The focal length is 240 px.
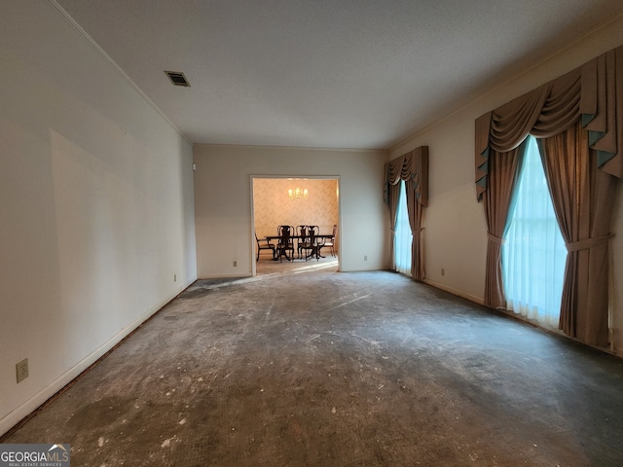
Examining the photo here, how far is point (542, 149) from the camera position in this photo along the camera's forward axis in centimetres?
229

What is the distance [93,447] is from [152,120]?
3211 mm

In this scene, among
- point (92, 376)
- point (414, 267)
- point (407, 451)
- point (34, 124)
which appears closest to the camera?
point (407, 451)

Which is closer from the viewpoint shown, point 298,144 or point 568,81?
point 568,81

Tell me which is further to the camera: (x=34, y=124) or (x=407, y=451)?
(x=34, y=124)

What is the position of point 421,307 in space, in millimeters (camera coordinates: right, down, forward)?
(1365, 928, 3045)

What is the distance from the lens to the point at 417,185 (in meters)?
4.14

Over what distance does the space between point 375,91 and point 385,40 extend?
2.73ft

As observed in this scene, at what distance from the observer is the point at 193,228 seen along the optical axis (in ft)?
15.2

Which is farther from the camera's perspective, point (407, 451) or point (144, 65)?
point (144, 65)

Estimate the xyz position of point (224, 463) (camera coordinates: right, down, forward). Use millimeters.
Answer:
(-392, 1035, 1099)

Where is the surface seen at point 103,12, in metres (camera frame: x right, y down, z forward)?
(-1.47, -1.57, 1.73)

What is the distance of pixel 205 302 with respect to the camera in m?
3.38

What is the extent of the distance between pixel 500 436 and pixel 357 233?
420 cm

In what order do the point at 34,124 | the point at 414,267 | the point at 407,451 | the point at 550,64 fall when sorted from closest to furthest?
the point at 407,451 < the point at 34,124 < the point at 550,64 < the point at 414,267

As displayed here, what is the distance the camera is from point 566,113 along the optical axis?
6.77ft

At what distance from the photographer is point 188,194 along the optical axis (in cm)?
437

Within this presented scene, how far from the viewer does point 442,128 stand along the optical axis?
3686 millimetres

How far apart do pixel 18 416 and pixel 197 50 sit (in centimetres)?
277

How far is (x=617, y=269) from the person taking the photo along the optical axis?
1.88 m

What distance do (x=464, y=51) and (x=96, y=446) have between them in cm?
373

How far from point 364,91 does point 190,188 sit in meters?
3.37

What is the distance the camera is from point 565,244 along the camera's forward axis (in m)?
2.13
